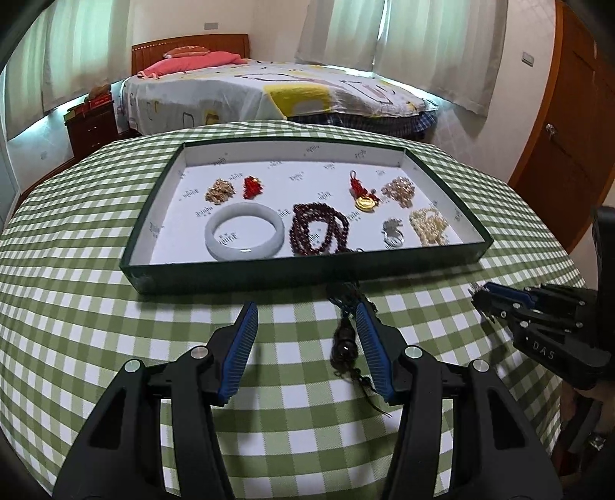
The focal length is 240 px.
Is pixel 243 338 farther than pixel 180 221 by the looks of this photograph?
No

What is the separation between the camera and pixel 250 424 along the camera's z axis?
0.337 ft

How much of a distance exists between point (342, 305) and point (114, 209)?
0.892 feet

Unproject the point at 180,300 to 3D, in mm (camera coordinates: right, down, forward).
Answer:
(-92, 38, 151)

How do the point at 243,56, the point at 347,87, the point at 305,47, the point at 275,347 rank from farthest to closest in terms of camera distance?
the point at 243,56 > the point at 305,47 > the point at 347,87 > the point at 275,347

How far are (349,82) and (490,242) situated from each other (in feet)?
3.394

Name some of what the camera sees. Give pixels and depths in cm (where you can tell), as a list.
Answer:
- bed [269, 92]: 44.8 cm
- wooden door [568, 134]
- wooden nightstand [92, 124]
- pale jade bangle [245, 231]
- tassel [345, 341]: 13.5 cm
- dark red bead string [321, 230]

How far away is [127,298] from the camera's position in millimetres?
142

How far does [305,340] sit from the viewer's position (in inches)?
5.71

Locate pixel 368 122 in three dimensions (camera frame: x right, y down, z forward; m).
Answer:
(0.231, -0.480, 0.798)

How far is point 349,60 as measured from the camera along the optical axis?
4.589ft

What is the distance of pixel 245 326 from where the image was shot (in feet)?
0.320

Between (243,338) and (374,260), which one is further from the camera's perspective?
(374,260)

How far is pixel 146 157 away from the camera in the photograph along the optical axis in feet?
0.995

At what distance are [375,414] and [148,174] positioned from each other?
364mm

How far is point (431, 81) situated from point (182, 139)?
1.589 meters

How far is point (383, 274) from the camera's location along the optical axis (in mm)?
183

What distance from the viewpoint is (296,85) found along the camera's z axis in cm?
50.3
